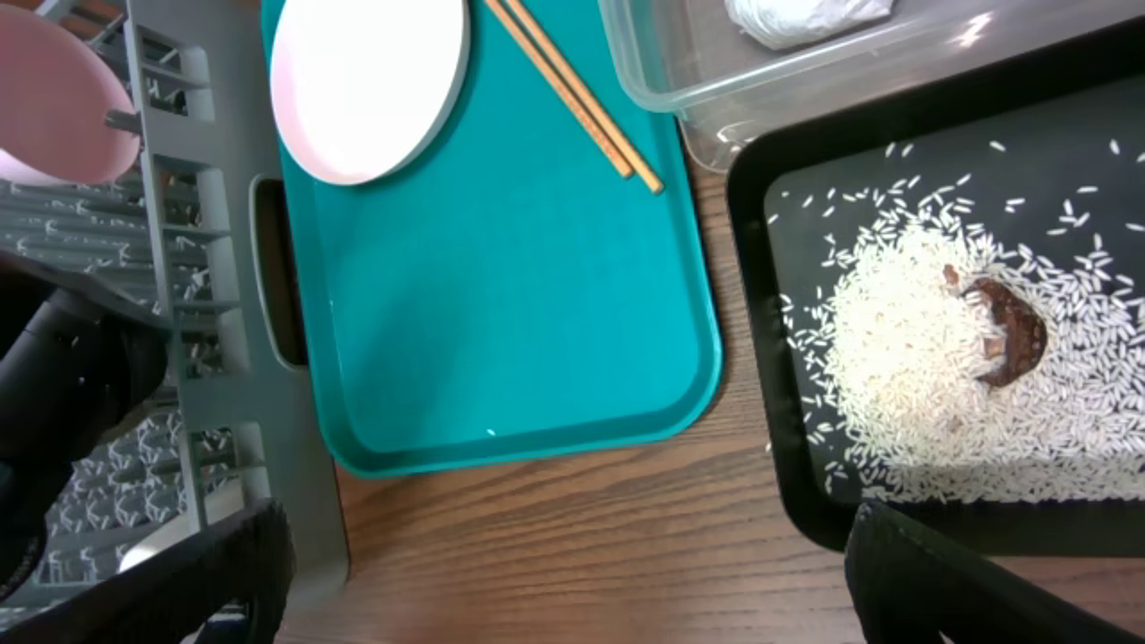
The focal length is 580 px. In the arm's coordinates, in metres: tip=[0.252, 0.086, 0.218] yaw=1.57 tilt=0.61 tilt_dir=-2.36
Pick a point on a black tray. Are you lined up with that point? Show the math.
Black tray: at (786, 467)
Going straight down, the gripper lands at: (761, 389)
Error right in the picture: about 0.011 m
Error up in the picture: about -0.038 m
Picture right, in the arm's axes = (cos(yaw), sin(yaw)) = (cos(1.57), sin(1.57)) = (0.001, 1.000)
Picture up, in the arm's axes = (-sin(yaw), cos(yaw)) = (-1.000, 0.001)
Move = error right * picture right + error up * picture up = 0.011 * (0.001, 1.000) + (-0.038) * (-1.000, 0.001) = (0.038, 0.011) m
New position = tip + move = (0.252, 0.086) + (0.038, 0.011) = (0.290, 0.097) m
Distance to move = sqrt(0.038^2 + 0.011^2) = 0.040 m
Lined up (within 0.02 m)? 0.040 >= 0.02, so no
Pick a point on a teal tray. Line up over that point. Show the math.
Teal tray: at (519, 306)
Going straight down, the gripper lands at: (761, 389)
Error right in the picture: about -0.149 m
Error up in the picture: about 0.041 m
Picture right, in the arm's axes = (cos(yaw), sin(yaw)) = (cos(1.57), sin(1.57)) = (0.001, 1.000)
Picture up, in the arm's axes = (-sin(yaw), cos(yaw)) = (-1.000, 0.001)
Move = error right * picture right + error up * picture up = -0.149 * (0.001, 1.000) + 0.041 * (-1.000, 0.001) = (-0.041, -0.149) m
New position = tip + move = (0.252, 0.086) + (-0.041, -0.149) = (0.211, -0.063) m
Distance to move = sqrt((-0.041)^2 + (-0.149)^2) = 0.155 m
Lined up already (within 0.02 m)? 0.155 >= 0.02, so no
